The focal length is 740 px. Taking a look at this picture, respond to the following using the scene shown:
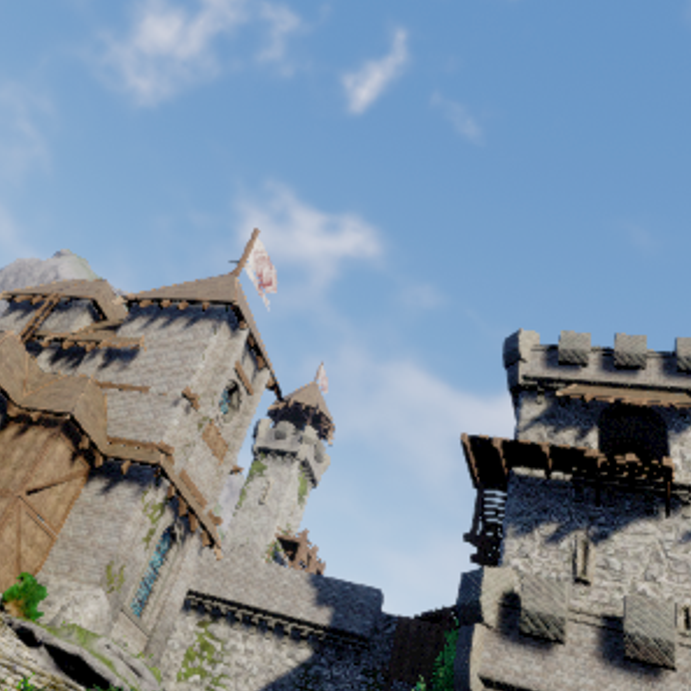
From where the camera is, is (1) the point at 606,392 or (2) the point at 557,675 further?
(1) the point at 606,392

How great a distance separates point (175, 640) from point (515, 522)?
21056 millimetres

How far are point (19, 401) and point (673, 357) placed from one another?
99.6 ft

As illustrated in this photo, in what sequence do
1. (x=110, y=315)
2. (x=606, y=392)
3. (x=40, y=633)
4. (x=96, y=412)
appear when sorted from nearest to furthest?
(x=40, y=633), (x=96, y=412), (x=606, y=392), (x=110, y=315)

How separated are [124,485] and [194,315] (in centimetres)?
941

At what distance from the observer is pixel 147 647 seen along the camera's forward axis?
3141cm

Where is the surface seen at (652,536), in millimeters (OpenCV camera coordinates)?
(12007, 7310, 34640)

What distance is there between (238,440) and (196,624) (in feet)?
46.3

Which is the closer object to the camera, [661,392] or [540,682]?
[540,682]

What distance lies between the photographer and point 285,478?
77.5 meters

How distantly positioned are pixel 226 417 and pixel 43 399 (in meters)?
9.17

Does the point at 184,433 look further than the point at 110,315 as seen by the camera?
No

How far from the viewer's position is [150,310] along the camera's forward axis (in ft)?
125

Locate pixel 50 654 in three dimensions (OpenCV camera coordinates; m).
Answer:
(-10.03, 10.13, 25.42)

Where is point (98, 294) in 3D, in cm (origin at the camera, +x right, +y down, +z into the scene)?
(-1405, -294, 4039)

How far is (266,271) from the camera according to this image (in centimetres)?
4604

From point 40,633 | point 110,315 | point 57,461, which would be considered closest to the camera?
point 40,633

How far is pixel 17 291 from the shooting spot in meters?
41.5

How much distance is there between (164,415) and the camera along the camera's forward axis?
33.1 meters

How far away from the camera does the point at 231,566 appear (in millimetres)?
46115

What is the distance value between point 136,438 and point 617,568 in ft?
66.9

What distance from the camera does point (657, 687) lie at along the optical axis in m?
25.8

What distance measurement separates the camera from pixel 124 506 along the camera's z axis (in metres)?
30.5
